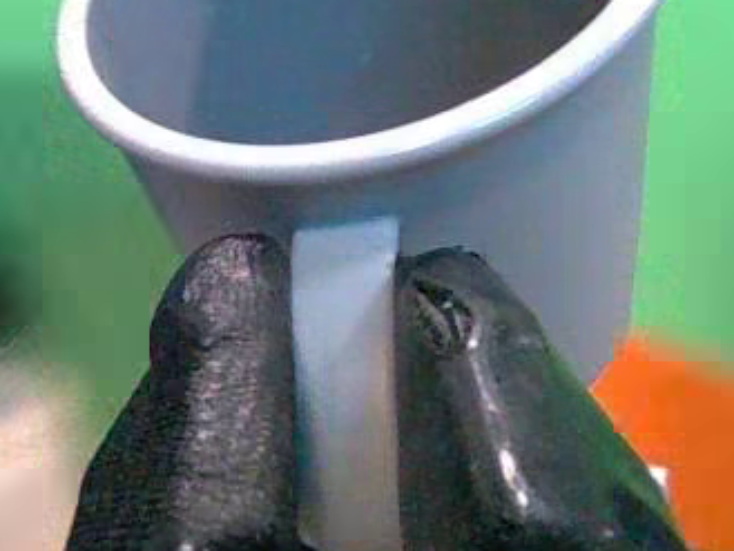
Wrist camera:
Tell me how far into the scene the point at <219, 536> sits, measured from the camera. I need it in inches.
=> 2.3 in
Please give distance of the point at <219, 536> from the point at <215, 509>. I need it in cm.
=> 0.2 cm
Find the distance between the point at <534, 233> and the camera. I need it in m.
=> 0.103 m
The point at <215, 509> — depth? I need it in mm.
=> 60 mm
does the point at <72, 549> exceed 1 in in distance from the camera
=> yes
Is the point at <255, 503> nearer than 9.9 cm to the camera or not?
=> yes
